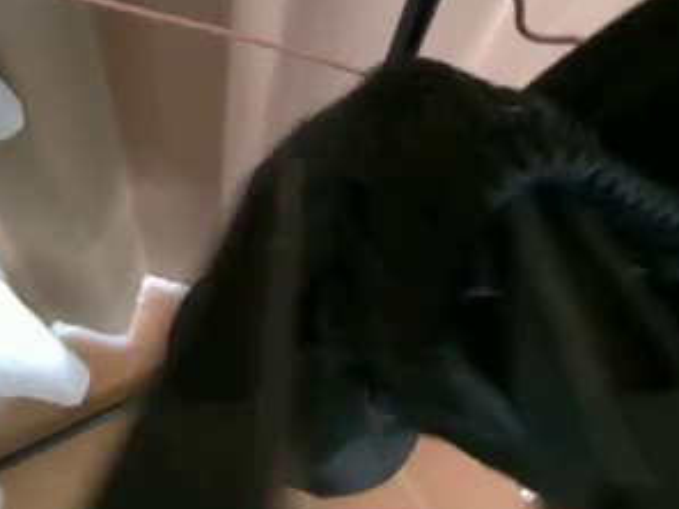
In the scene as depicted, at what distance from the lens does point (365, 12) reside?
2.663ft

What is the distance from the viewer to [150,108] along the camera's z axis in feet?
2.685

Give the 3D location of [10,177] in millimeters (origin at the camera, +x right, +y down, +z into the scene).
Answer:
(-322, -76, 731)

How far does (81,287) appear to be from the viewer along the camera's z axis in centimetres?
105.0

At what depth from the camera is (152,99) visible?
2.618 ft

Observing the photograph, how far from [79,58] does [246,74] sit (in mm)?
172

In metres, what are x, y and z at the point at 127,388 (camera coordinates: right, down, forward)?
(-0.354, 0.223, 1.272)

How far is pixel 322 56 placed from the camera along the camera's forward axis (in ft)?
2.890

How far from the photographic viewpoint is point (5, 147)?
26.48 inches

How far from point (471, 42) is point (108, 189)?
19.80 inches

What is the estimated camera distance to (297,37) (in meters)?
0.855

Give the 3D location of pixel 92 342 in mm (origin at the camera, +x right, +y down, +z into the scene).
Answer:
(-421, 150, 1298)

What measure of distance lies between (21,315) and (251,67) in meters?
0.328

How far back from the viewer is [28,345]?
2.395 ft

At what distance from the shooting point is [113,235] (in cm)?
101.2
